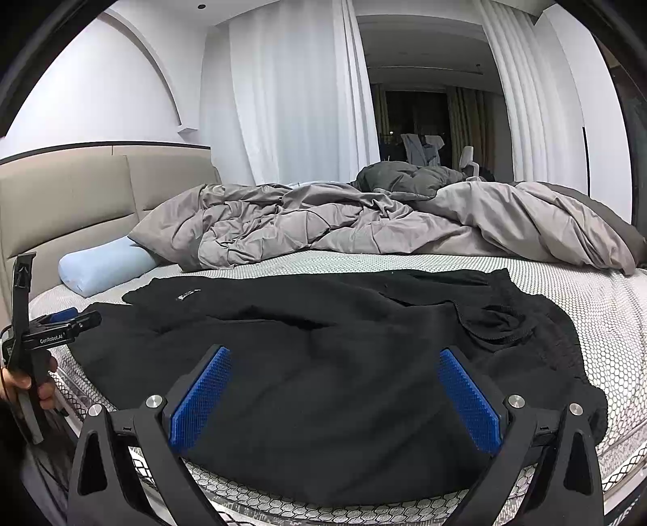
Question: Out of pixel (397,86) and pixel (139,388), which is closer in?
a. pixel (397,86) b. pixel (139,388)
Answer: b

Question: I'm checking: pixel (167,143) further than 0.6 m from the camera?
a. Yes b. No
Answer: a

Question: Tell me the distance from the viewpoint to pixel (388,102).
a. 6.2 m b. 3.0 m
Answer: b

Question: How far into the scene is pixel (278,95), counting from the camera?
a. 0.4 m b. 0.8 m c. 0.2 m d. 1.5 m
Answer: d

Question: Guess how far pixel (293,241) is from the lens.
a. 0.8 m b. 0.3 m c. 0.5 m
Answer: a

